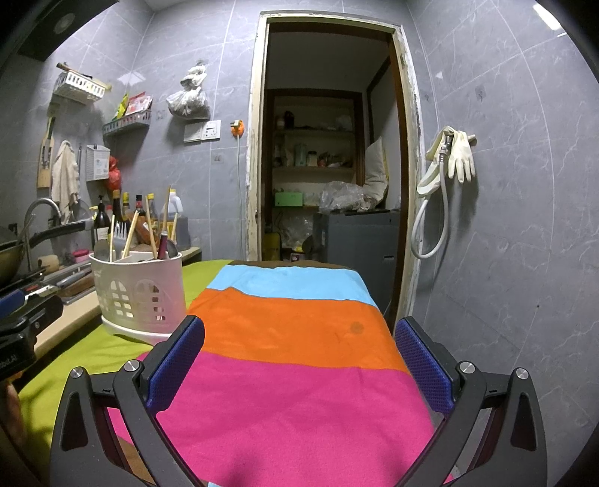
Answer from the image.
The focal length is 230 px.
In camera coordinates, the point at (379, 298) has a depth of 1378 millimetres.
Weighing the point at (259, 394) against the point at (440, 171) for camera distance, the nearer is the point at (259, 394).
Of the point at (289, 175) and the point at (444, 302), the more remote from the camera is the point at (289, 175).
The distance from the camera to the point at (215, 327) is 335 millimetres.
